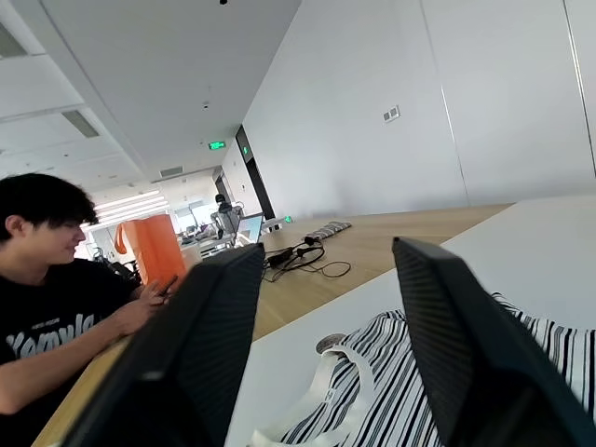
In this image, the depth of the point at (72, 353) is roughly 24.3 inches.
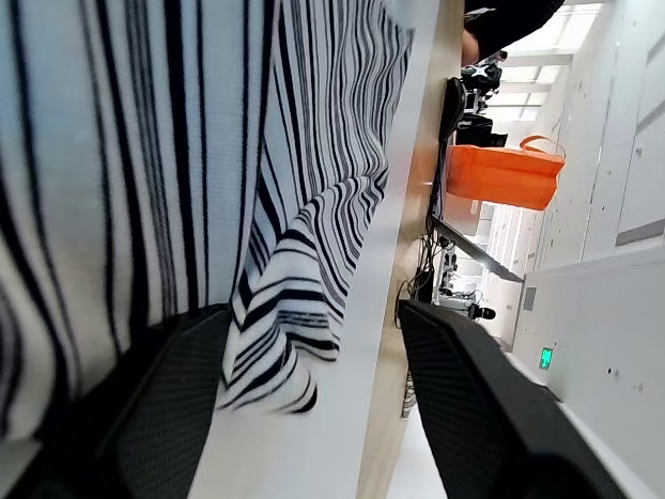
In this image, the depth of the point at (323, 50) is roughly 5.3 inches.
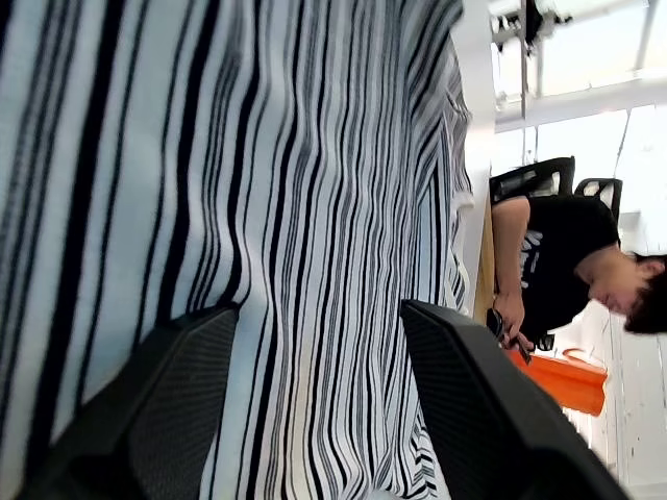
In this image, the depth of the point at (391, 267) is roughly 8.3 inches.
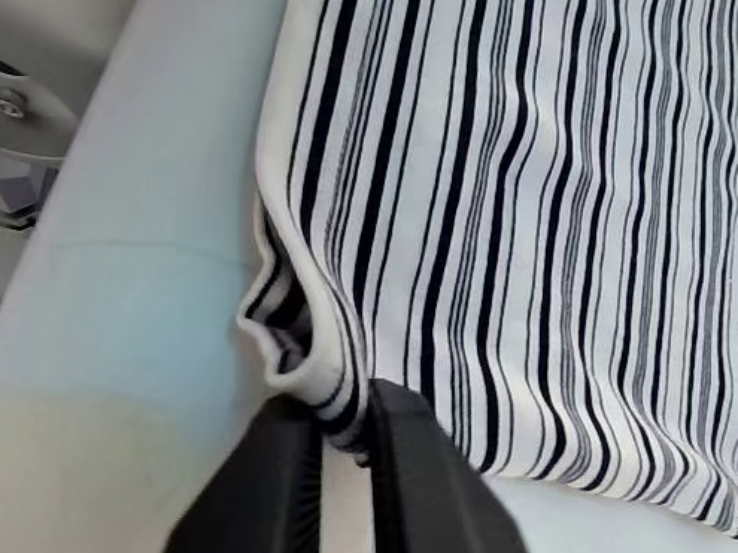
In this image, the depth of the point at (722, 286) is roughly 7.7 inches.
